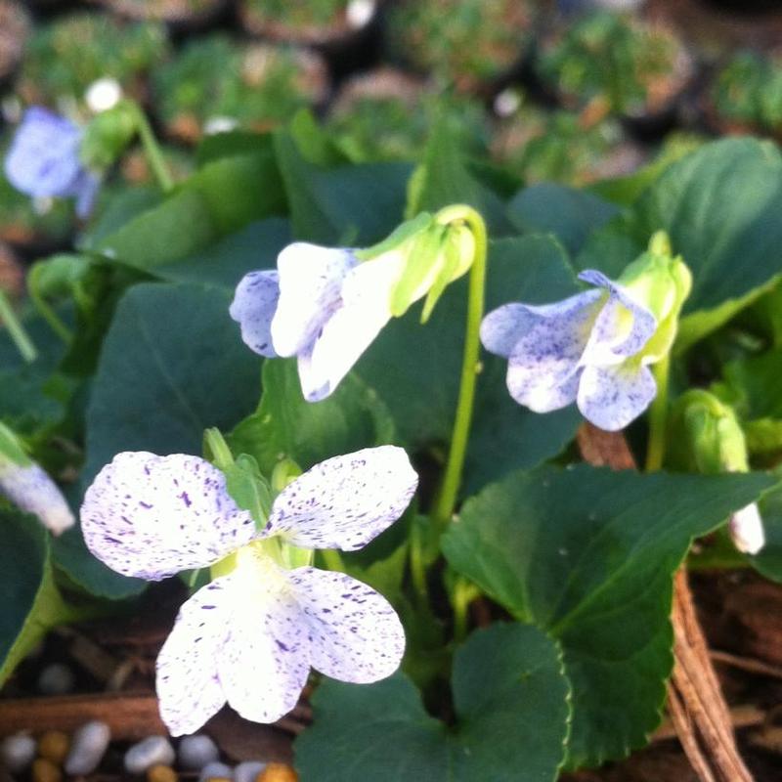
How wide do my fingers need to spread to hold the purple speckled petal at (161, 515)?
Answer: 0.4 inches
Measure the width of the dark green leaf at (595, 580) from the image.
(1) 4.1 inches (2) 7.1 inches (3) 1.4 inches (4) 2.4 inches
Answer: 3
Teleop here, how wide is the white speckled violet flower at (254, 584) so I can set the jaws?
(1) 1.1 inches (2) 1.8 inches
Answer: 1
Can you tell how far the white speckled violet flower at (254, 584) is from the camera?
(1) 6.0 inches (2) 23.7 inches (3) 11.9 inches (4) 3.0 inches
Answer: 1
